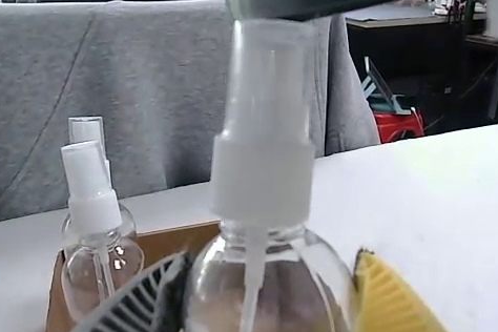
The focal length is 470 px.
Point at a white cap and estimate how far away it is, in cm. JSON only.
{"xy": [265, 152], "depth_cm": 9.7}
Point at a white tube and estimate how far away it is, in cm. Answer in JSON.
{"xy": [257, 236], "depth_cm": 10.1}
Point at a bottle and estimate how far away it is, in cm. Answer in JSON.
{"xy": [269, 293], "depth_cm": 10.1}
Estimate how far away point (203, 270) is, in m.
0.109
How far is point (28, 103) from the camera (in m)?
0.436
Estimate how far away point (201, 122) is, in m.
0.503
